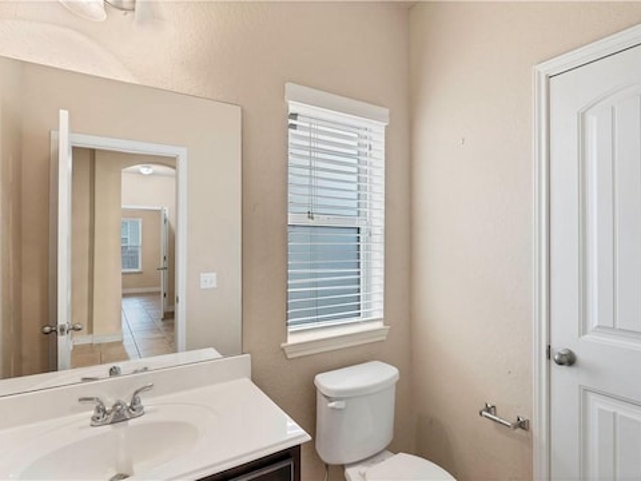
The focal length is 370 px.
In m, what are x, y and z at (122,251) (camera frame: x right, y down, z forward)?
(-0.66, 0.04, 1.29)

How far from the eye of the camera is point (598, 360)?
1.17 m

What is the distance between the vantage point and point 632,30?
1.08 m

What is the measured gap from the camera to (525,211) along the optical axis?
1373 mm

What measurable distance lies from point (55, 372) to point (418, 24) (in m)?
2.10

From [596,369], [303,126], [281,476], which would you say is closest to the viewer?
[281,476]

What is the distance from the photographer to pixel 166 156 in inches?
52.7

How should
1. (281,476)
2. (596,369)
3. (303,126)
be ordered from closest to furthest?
(281,476), (596,369), (303,126)

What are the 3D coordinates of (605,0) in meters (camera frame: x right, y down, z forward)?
(0.94, -0.79, 1.15)

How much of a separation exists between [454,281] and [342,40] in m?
1.23

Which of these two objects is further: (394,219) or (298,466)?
(394,219)

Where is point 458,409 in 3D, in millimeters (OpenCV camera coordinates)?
(640, 777, 1658)

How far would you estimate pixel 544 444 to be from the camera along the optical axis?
51.8 inches

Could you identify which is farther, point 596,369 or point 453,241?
point 453,241

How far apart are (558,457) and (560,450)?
0.03 metres

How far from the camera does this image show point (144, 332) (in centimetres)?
132

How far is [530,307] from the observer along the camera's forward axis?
1359mm

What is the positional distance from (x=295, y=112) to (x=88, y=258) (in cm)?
97

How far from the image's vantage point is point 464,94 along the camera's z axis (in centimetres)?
161

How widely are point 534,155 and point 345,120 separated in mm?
845

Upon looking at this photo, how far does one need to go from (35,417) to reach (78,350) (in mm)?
199

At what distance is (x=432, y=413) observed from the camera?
5.89 feet

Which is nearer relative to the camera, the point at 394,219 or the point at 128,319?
the point at 128,319
